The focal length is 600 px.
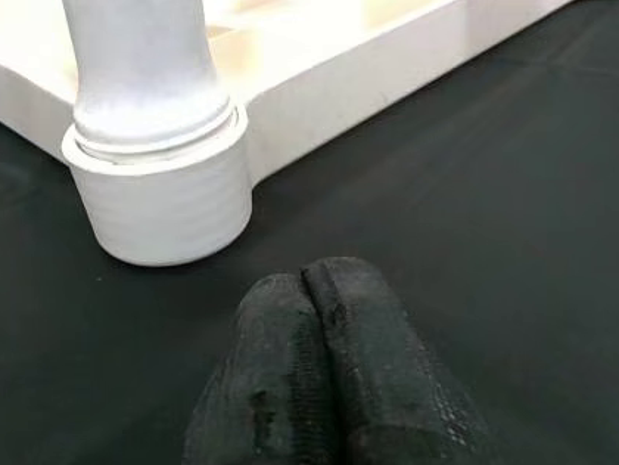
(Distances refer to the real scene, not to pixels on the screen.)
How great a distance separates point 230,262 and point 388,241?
5.1 cm

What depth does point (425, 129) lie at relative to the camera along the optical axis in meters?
0.254

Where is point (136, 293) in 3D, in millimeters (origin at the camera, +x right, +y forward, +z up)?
(-52, 175, -18)

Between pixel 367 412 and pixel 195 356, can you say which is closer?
pixel 367 412

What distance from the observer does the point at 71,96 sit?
0.192 meters

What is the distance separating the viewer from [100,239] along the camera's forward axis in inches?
7.19

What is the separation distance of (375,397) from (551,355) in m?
0.108

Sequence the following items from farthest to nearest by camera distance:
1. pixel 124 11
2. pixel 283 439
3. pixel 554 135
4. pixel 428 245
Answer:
pixel 554 135, pixel 428 245, pixel 124 11, pixel 283 439

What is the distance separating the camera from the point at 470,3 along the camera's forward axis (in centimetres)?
28.1

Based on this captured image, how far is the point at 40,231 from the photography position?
200 millimetres

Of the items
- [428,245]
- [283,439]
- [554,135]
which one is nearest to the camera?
[283,439]

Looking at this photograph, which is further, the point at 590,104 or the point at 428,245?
the point at 590,104

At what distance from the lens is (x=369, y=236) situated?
0.195 metres

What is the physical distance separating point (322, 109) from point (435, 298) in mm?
92

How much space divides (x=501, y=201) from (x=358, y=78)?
0.073 metres

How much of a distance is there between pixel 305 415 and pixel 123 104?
122 millimetres

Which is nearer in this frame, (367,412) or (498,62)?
(367,412)

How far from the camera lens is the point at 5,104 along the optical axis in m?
0.240

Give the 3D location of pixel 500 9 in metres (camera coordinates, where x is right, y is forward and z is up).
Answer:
(0.096, 0.309, 0.113)

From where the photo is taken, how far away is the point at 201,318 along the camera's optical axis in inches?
6.51

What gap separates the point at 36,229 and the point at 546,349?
16.5cm

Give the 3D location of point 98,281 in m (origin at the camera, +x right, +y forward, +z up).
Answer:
(-0.065, 0.179, -0.015)

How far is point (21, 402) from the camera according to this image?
14.3cm
